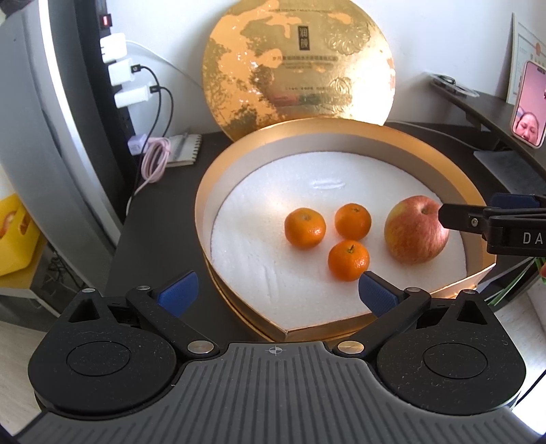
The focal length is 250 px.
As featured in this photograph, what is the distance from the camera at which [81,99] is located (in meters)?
0.30

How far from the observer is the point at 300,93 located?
0.42m

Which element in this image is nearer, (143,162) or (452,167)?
(452,167)

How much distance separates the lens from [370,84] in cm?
41.9

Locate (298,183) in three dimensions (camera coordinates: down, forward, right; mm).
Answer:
(-49, 387, 29)

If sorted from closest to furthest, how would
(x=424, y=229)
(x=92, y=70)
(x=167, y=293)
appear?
(x=167, y=293) → (x=424, y=229) → (x=92, y=70)

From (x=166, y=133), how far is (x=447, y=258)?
59.9 cm

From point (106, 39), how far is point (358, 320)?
0.51m

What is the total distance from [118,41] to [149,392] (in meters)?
0.48

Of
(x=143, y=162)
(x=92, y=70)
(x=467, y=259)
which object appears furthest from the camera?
(x=143, y=162)

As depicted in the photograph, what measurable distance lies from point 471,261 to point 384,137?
0.25 metres

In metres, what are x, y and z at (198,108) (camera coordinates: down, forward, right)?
(-0.237, 0.510, -0.178)

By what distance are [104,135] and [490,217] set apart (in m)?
0.56

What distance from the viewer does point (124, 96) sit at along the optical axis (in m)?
0.36

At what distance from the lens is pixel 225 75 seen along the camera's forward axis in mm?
388

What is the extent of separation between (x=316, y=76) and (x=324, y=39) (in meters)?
0.08

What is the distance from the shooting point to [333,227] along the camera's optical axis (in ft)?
1.07

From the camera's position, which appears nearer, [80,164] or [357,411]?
[357,411]

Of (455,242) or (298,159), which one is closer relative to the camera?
(455,242)

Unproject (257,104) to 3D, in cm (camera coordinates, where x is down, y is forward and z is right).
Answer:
(-19.5, 41.8, -3.9)

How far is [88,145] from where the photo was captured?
34.2 cm

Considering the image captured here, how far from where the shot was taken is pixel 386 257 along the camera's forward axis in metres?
0.29

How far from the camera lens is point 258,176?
40.1cm
